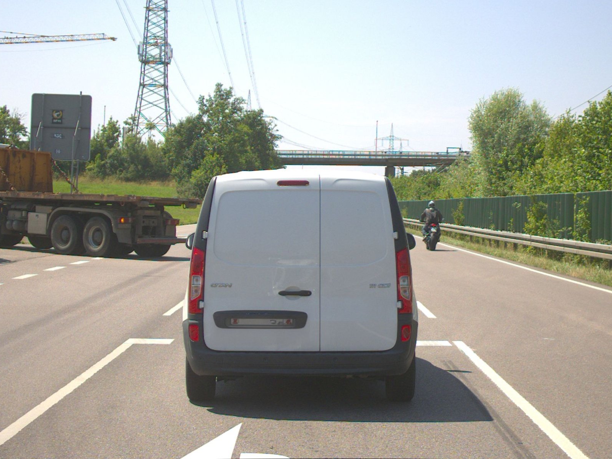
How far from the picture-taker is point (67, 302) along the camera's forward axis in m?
19.5

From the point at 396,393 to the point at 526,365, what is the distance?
10.2 ft

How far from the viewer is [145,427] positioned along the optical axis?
9054 millimetres

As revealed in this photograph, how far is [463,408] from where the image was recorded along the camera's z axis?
32.5 feet

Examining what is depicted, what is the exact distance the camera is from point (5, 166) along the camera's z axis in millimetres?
39770

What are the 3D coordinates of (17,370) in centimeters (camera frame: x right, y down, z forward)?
(-262, 127, 1192)

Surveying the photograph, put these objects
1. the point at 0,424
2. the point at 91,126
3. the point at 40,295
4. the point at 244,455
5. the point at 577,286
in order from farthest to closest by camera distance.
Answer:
1. the point at 91,126
2. the point at 577,286
3. the point at 40,295
4. the point at 0,424
5. the point at 244,455

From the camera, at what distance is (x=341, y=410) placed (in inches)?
381

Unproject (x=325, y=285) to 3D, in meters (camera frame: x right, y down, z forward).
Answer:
(0.14, 0.39, 9.33)

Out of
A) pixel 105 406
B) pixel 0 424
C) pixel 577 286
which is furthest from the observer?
pixel 577 286

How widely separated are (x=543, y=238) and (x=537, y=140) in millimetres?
26090

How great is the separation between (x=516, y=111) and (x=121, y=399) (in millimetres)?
57040

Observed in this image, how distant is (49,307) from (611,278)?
42.1 ft

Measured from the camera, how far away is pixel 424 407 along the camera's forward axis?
9.56 m

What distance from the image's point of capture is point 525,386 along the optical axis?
1111 centimetres

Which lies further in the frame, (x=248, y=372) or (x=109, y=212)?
(x=109, y=212)

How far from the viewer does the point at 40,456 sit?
796 cm

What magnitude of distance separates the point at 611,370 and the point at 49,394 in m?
5.19

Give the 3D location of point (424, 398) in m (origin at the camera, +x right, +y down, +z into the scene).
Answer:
(0.87, 1.24, 9.71)

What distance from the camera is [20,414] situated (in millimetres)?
9405

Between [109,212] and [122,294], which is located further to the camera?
[109,212]

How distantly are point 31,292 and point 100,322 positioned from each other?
19.3 feet

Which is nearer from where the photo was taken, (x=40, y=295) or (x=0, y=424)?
(x=0, y=424)
